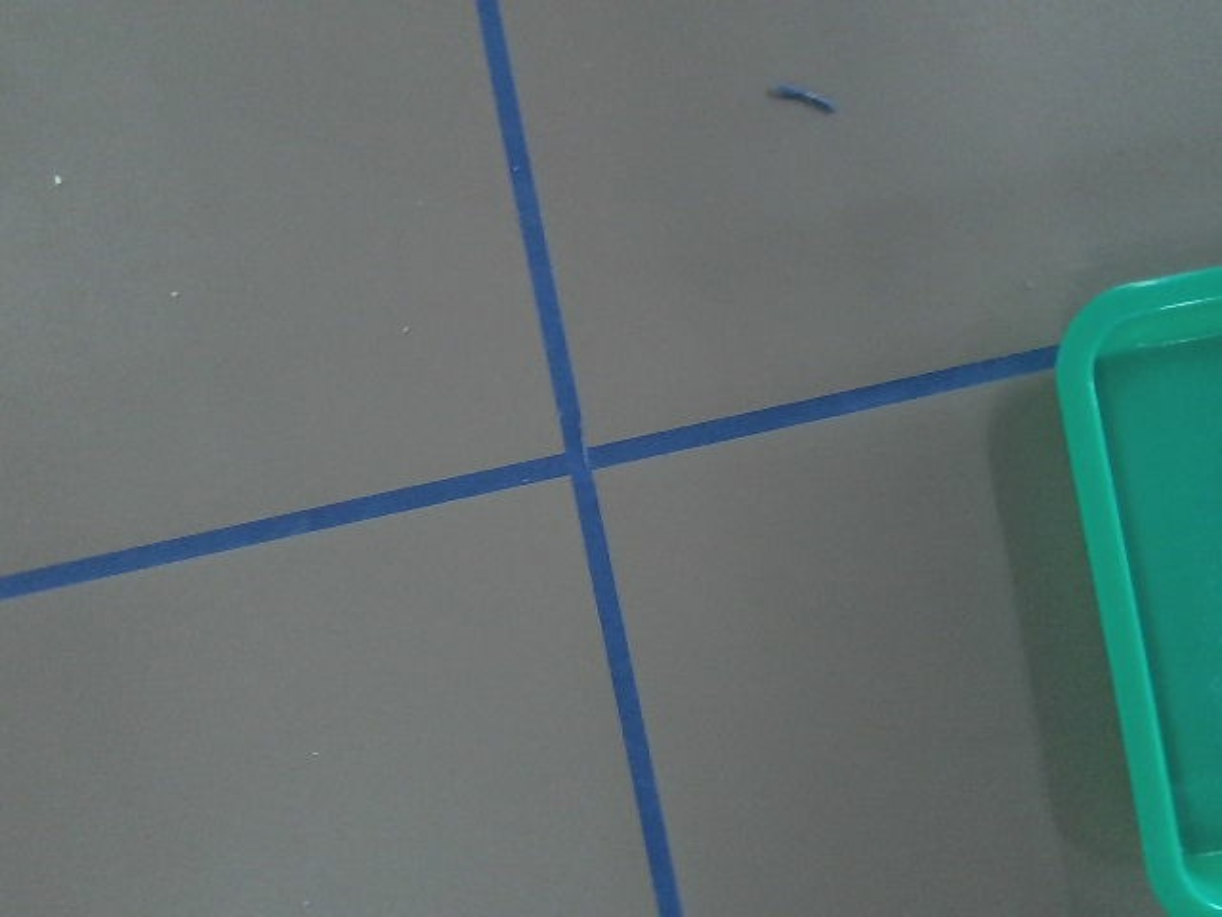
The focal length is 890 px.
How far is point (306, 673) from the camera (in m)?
0.388
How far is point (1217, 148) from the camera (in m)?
0.387
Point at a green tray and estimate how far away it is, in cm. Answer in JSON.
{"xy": [1138, 363], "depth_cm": 38.2}
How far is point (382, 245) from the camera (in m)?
0.393
